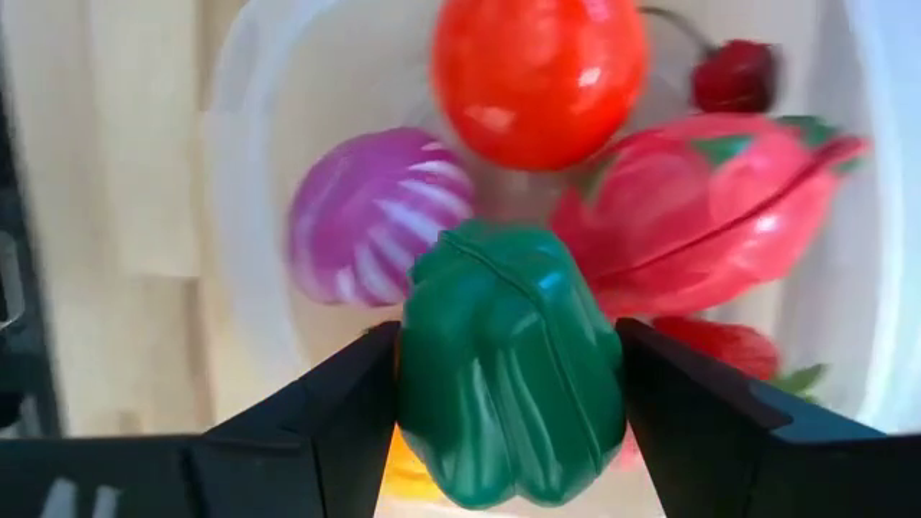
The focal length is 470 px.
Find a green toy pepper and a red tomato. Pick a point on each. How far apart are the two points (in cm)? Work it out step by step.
Green toy pepper: at (504, 376), depth ≈ 8.2 cm
Red tomato: at (536, 65), depth ≈ 9.9 cm
Offset across the image ≈ 6.2 cm
Depth offset = 9.9 - 8.2 = 1.7 cm
Total distance = sqrt(offset across the image^2 + depth offset^2) = sqrt(6.2^2 + 1.7^2) = 6.4 cm
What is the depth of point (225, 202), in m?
0.184
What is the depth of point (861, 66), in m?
0.129
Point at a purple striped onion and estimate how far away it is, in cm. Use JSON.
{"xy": [377, 215], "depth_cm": 11.6}
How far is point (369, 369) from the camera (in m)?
0.079
